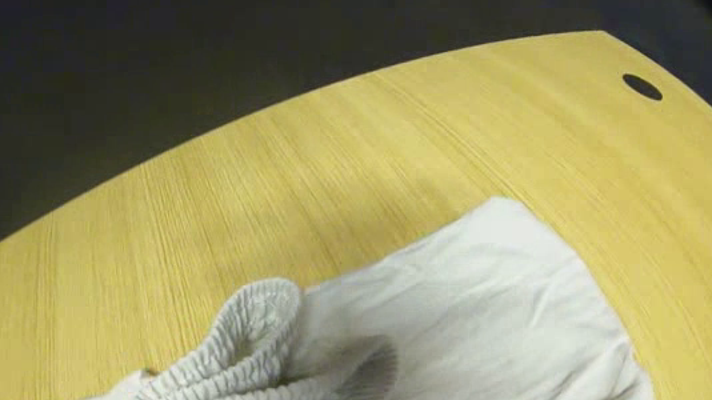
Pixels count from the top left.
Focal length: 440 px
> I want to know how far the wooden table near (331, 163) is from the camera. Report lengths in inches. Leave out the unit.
15.0
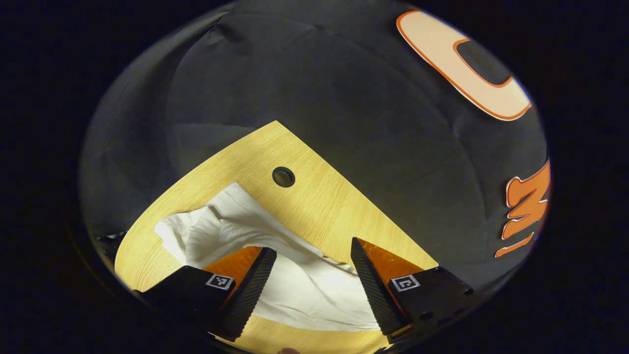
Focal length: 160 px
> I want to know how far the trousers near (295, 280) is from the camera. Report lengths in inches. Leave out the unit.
9.4
